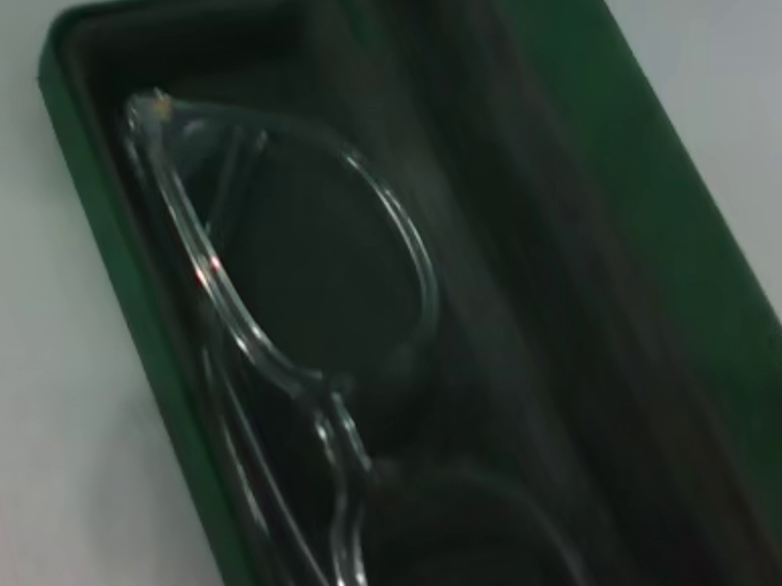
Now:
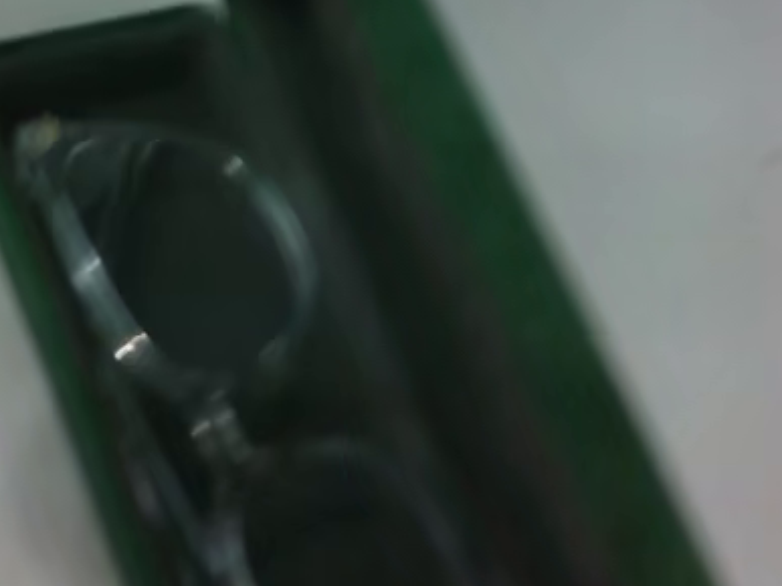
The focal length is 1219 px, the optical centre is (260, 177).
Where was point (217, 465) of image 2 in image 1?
[335, 477]
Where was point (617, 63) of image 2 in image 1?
[765, 52]
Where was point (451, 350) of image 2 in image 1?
[597, 359]
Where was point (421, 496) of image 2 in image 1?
[551, 520]
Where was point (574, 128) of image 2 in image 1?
[719, 121]
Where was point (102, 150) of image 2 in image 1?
[207, 128]
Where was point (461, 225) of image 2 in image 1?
[620, 217]
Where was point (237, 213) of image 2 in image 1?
[351, 201]
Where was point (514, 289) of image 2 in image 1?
[680, 292]
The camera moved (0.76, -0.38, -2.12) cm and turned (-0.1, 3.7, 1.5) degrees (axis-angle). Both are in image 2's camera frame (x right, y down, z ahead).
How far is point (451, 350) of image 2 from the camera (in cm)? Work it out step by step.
Same point in image 1: (597, 359)
Lens distortion: small
Corrected for the turn = (597, 359) rotated by (0.1, -3.7, -1.5) degrees = (518, 346)
Parallax in x = 518 - 451 = 67 px
Pixels from centre = 518 - 260 = 258 px
Depth = (focal length × move right - pixels from centre × move ahead) / parallax = (1219 × 0.76 - 258 × (-2.12)) / 67 = (926.44 - (-546.96)) / 67 = 1473.4 / 67 = 22.0 cm
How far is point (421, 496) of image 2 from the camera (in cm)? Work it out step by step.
Same point in image 1: (551, 520)
Lens distortion: small
Corrected for the turn = (551, 520) rotated by (0.1, -3.7, -1.5) degrees = (478, 507)
Parallax in x = 478 - 421 = 57 px
Pixels from centre = 478 - 260 = 218 px
Depth = (focal length × move right - pixels from centre × move ahead) / parallax = (1219 × 0.76 - 218 × (-2.12)) / 57 = (926.44 - (-462.16)) / 57 = 1388.6 / 57 = 24.4 cm
